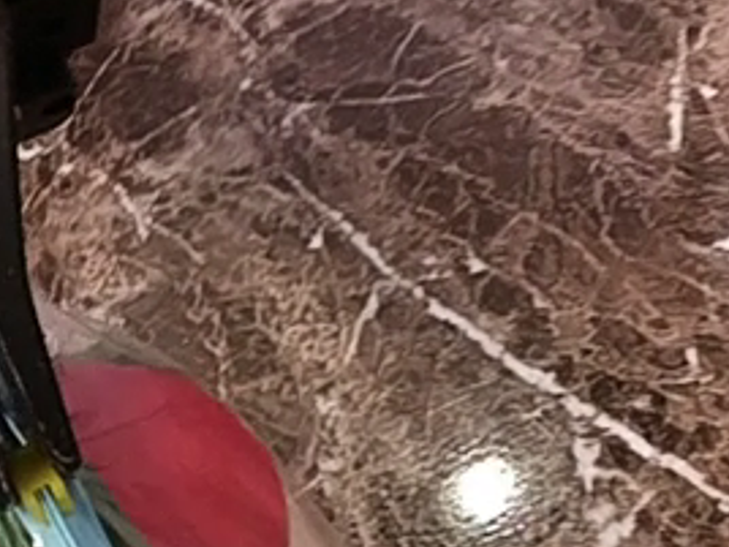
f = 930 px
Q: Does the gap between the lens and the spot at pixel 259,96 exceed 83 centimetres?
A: no
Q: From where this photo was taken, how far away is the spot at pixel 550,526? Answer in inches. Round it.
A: About 12 inches from the camera.
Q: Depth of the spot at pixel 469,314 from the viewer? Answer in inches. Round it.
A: 14 inches.
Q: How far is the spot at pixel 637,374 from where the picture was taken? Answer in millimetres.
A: I'd estimate 323 millimetres.
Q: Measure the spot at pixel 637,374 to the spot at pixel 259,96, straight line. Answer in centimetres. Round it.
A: Roughly 25 centimetres in a straight line.
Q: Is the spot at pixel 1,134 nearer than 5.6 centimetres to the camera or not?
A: no
